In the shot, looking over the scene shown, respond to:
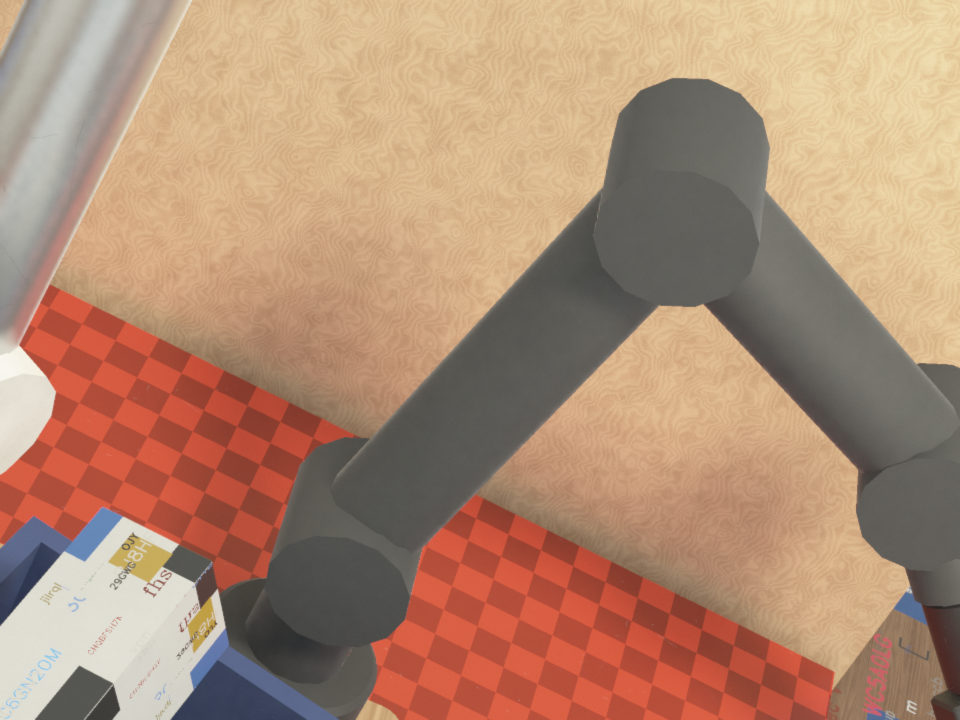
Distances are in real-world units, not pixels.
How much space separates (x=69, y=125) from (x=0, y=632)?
0.247 metres

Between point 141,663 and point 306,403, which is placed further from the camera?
point 306,403

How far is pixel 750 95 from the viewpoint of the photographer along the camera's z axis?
5.224 feet

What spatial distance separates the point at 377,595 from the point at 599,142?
0.323m

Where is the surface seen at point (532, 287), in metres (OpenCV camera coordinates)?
(0.026, -0.036, 1.378)

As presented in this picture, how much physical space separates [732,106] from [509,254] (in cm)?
36.3

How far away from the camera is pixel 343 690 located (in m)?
1.550

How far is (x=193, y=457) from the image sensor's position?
169.5cm

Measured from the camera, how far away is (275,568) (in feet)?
4.833

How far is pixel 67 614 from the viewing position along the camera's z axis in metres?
1.327

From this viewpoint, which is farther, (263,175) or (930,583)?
(263,175)

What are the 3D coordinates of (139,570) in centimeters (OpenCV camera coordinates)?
(-16.5, 10.2, 134.2)

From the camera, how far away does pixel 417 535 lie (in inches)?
57.84

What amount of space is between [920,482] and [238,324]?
49.5 cm

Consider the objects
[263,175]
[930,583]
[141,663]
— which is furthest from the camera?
[263,175]

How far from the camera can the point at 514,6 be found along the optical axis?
159.3 centimetres

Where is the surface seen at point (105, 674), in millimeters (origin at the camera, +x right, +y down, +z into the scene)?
(-176, 148, 1304)

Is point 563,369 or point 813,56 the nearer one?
point 563,369

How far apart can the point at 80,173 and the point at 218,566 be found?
1.127 feet

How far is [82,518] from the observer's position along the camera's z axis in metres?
1.618

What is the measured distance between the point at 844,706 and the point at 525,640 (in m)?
1.644

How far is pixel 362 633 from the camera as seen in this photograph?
1492 mm

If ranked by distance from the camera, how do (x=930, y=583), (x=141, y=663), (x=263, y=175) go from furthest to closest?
(x=263, y=175), (x=930, y=583), (x=141, y=663)
